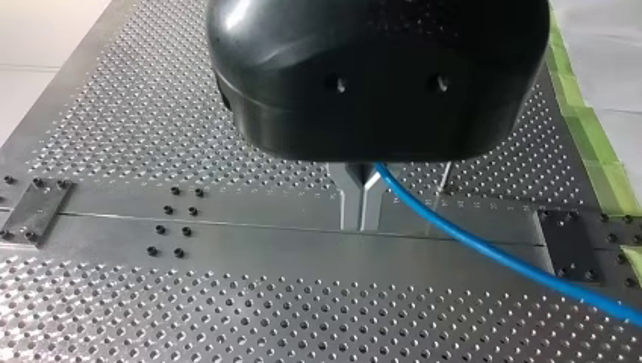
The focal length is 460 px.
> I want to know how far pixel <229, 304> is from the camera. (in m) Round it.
0.48
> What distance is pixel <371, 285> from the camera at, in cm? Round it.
50
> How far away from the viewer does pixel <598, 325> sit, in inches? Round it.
19
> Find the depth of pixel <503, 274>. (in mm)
510
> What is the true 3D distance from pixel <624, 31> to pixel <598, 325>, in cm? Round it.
66
